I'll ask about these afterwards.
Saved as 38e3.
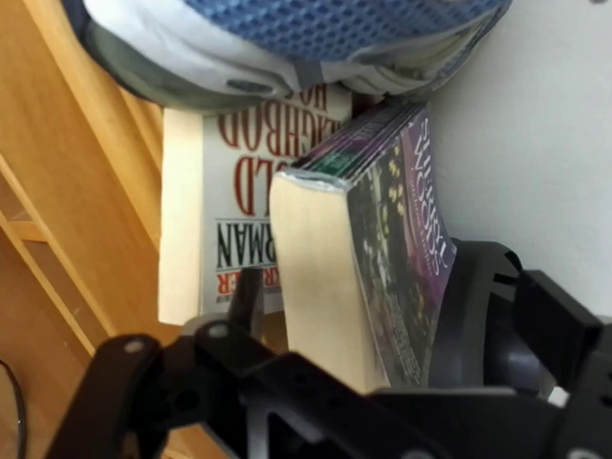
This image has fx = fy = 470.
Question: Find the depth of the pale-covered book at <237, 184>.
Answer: It's roughly 6.5 in from the lens.

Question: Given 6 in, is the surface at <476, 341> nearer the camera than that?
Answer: no

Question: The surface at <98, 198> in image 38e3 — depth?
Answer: Depth: 7.6 in.

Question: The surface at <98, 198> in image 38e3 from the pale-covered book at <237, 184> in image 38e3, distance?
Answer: Close to 2.6 in.

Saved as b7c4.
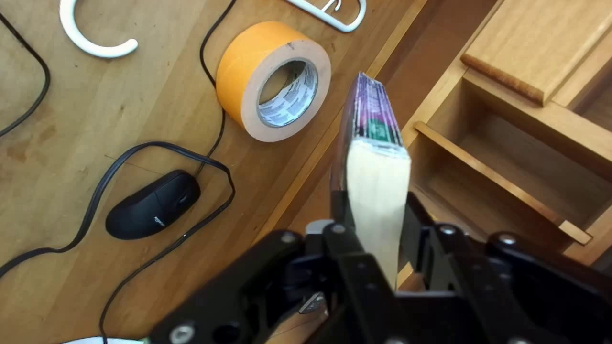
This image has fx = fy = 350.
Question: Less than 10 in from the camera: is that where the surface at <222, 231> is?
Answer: no

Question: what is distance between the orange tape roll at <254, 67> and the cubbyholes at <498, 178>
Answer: Looks like 9.9 in.

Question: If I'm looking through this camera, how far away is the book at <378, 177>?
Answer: About 6.5 in from the camera.

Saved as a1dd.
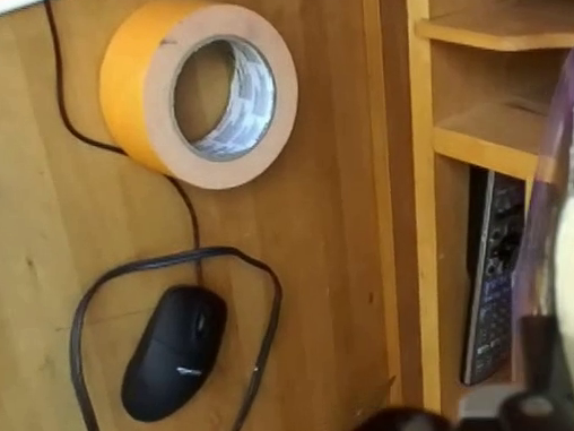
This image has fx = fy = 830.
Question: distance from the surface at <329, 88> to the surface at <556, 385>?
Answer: That's roughly 22.2 in.

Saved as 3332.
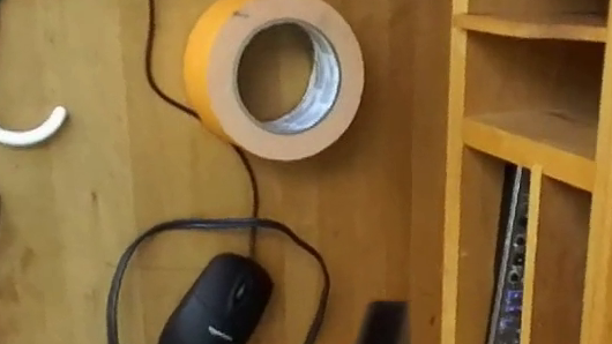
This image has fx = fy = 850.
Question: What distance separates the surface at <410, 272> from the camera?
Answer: The surface at <410, 272> sits about 29.8 in away.

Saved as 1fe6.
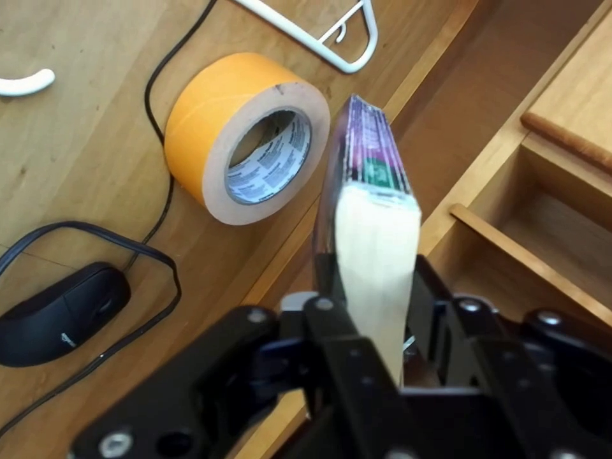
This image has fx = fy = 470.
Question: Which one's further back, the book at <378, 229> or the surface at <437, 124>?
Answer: The surface at <437, 124> is further.

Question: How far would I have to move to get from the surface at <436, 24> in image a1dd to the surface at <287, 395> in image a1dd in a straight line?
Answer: ~15.0 in

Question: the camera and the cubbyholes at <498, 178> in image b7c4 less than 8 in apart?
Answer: no

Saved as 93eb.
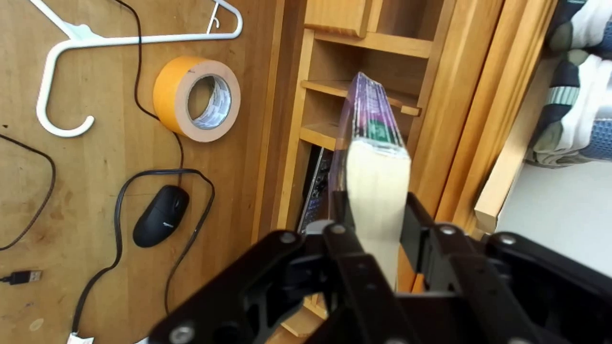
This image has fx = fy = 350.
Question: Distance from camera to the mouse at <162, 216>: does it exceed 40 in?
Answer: no

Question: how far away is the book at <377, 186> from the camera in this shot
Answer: 6.2 in or so.

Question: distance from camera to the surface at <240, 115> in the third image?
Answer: 24.0 in.

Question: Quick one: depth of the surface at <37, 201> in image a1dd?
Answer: 21.8 in.

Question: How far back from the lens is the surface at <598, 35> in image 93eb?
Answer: The camera is 10.8 in from the surface at <598, 35> in image 93eb.

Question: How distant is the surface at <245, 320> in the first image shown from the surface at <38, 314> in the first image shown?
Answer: Just about 20.0 in.

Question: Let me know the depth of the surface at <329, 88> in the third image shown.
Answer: 26.6 in or so.

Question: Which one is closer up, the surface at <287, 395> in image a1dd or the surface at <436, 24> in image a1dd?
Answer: It's the surface at <436, 24> in image a1dd.

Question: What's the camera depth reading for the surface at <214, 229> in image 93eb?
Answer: The surface at <214, 229> in image 93eb sits about 26.5 in away.

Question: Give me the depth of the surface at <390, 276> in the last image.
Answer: The depth is 6.5 in.

